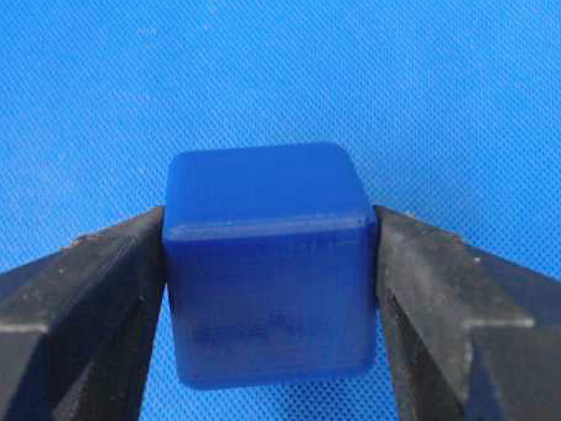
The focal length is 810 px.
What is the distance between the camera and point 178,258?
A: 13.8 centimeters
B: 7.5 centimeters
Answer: A: 13.8 centimeters
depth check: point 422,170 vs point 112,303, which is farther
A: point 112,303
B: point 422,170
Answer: B: point 422,170
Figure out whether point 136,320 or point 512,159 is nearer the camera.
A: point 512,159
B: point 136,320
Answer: B: point 136,320
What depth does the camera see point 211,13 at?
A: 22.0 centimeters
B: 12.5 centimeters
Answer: A: 22.0 centimeters
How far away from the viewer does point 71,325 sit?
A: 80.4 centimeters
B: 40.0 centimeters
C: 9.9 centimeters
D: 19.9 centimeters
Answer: C: 9.9 centimeters
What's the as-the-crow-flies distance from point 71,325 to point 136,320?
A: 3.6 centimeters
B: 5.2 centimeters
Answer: A: 3.6 centimeters
